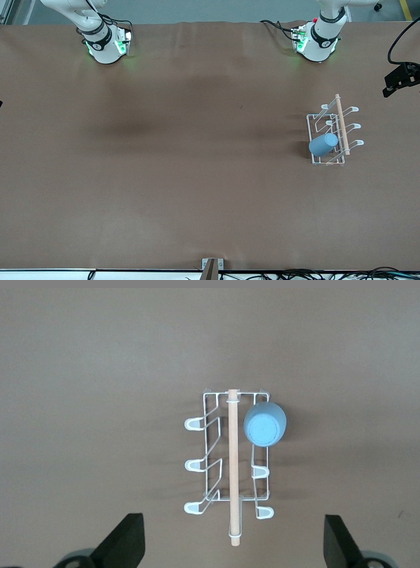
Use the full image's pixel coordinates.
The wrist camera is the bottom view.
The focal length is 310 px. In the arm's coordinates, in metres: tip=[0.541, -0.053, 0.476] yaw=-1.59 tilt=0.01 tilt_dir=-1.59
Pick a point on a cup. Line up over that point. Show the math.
Cup: pixel (266, 424)
Where the gripper would land: (245, 427)
Gap right in the picture ≈ 0.035 m
Gap up in the picture ≈ 0.025 m
Picture right, in the arm's axes = (cos(yaw), sin(yaw)) = (cos(-1.59), sin(-1.59)) = (-0.019, -1.000)
Picture up, in the arm's axes = (-sin(yaw), cos(yaw)) = (1.000, -0.019)
Move = gap right × picture right + gap up × picture up = 0.035 × (-0.019, -1.000) + 0.025 × (1.000, -0.019) = (0.024, -0.035) m
Goal = tip + move = (0.541, -0.053) + (0.024, -0.035) = (0.565, -0.088) m
Distance to move = √(0.024² + (-0.035)²) = 0.042 m
Lined up to begin with (within 0.02 m)? 0.042 ≥ 0.02, so no
